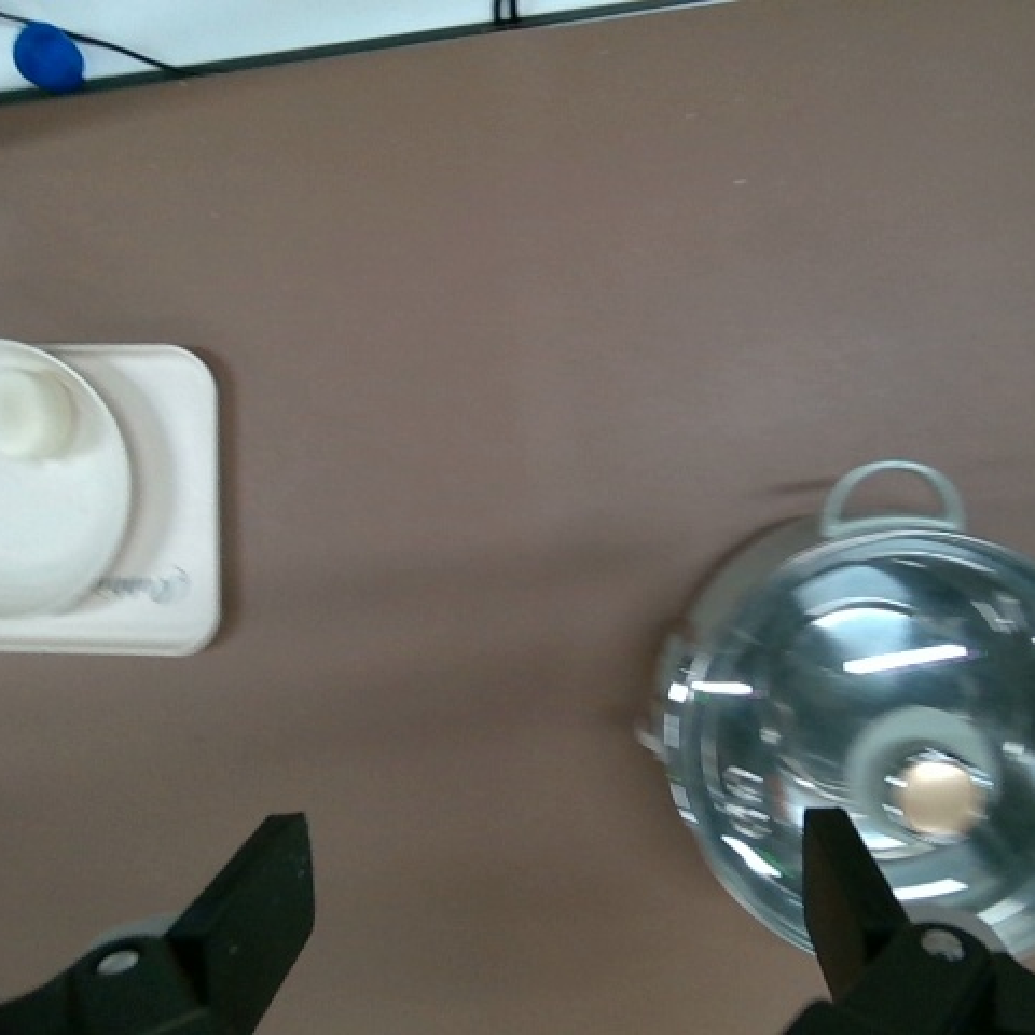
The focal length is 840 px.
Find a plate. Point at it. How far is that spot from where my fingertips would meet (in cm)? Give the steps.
Where the fingertips would meet: at (558, 824), depth ≈ 16.4 cm
Plate: at (20, 537), depth ≈ 60.5 cm
Forward = object depth − fingertip depth = 60.5 − 16.4 = 44.1 cm
Right of the fingertips ≈ -42.3 cm
Down from the fingertips ≈ -4.7 cm
Total distance = √(forward² + right² + down²) = √(44.1² + (-42.3)² + (-4.7)²) = 61.3 cm
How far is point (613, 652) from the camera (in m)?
0.58
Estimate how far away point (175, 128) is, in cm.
58.2
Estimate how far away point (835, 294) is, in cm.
55.5
